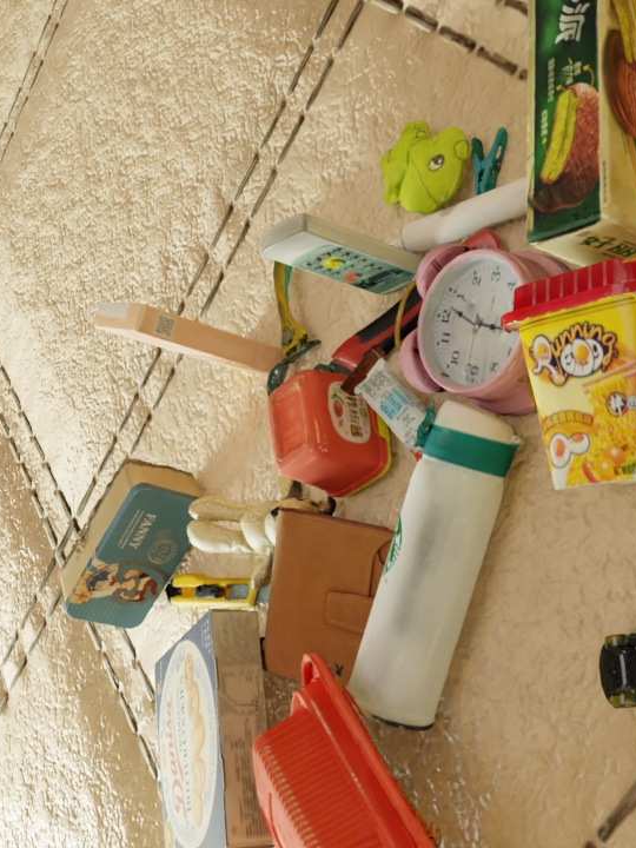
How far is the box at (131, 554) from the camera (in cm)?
105.6
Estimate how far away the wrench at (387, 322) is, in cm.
88.6
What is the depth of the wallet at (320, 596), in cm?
83.3
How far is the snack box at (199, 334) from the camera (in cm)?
97.5
